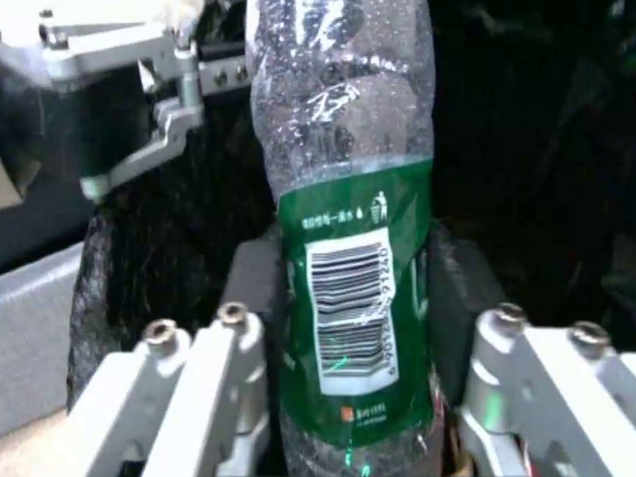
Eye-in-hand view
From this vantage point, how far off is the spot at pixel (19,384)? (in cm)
About 52.1 cm.
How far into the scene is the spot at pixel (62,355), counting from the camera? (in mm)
About 527 mm.
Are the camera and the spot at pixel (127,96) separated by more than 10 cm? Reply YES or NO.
YES.
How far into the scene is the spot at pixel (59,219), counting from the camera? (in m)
About 0.497 m.
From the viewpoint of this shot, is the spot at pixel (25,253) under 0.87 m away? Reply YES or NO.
YES.
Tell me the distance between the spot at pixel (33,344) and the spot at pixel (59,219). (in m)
About 0.141 m.
